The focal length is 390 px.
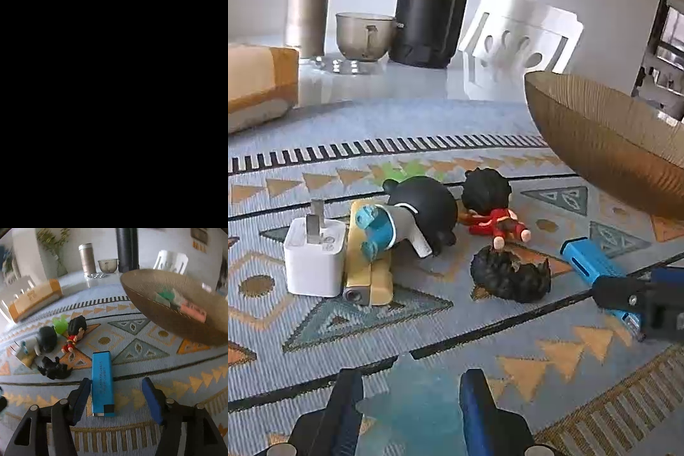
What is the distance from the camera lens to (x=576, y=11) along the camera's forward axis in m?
1.244

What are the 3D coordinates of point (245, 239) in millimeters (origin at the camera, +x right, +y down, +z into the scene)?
(-118, 4, 200)

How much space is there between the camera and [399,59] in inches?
25.09

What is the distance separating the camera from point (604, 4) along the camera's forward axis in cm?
128.0

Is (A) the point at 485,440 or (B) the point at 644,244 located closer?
(A) the point at 485,440

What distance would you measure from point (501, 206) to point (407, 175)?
3.28 inches

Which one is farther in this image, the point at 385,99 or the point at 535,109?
the point at 385,99

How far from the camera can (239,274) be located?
0.178 meters

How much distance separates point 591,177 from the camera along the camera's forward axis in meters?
0.324

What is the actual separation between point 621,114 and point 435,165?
0.964ft

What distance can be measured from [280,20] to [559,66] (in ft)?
2.166

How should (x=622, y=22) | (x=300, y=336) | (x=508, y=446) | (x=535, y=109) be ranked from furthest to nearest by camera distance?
1. (x=622, y=22)
2. (x=535, y=109)
3. (x=300, y=336)
4. (x=508, y=446)

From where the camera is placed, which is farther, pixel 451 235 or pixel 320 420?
pixel 451 235

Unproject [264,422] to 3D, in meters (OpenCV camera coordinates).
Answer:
(-0.071, 0.072, 0.121)

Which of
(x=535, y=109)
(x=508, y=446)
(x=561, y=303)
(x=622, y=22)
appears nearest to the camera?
(x=508, y=446)

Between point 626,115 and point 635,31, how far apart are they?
1342 mm

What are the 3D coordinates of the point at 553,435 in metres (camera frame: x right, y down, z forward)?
(0.044, 0.085, 0.145)

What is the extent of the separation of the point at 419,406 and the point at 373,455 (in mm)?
26

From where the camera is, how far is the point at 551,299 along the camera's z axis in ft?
0.711

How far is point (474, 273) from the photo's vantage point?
0.669ft

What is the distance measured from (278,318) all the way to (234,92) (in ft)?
0.733

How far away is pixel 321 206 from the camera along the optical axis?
0.555 ft

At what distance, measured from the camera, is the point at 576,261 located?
24.3cm
